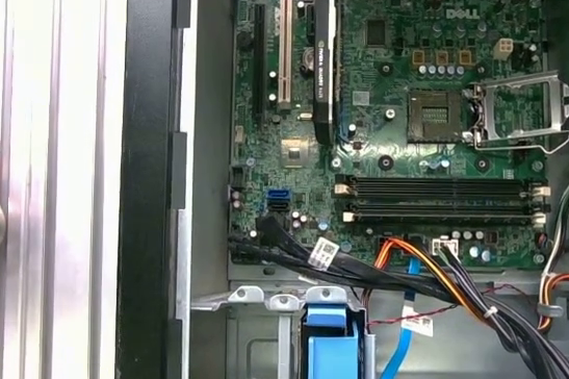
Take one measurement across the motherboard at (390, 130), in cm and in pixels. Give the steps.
True size ≈ 23.2 cm
Opposite edges: (234, 127), (546, 133)
Size in pixels = √((546 − 234)² + (133 − 127)²) = 312 px
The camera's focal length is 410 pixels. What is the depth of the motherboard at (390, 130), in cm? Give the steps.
Distance = focal length × true size ÷ size in pixels = 410 × 23.2 ÷ 312 = 30.5 cm
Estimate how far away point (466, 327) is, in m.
0.33
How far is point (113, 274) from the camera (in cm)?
33.7
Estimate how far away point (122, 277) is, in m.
0.16
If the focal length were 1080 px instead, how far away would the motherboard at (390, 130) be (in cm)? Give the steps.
Distance = focal length × true size ÷ size in pixels = 1080 × 23.2 ÷ 312 = 80.3 cm
